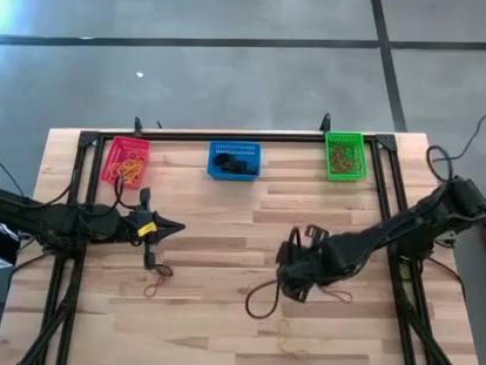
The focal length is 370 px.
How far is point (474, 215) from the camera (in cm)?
66.7
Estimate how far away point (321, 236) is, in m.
0.882
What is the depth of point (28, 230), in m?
0.865
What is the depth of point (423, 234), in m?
0.843
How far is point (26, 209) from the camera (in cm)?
75.7
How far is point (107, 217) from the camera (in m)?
0.734
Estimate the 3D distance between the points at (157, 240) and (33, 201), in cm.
26.6
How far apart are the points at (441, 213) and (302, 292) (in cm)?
35.0
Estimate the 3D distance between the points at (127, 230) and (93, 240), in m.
0.074
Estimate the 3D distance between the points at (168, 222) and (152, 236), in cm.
5.2
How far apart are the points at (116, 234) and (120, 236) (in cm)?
0.9
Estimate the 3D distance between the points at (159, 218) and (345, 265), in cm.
40.9
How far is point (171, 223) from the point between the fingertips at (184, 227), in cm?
3.4
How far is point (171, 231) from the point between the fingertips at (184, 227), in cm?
3.7
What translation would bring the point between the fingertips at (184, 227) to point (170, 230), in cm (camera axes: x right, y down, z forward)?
-2.9, 0.6, -2.4
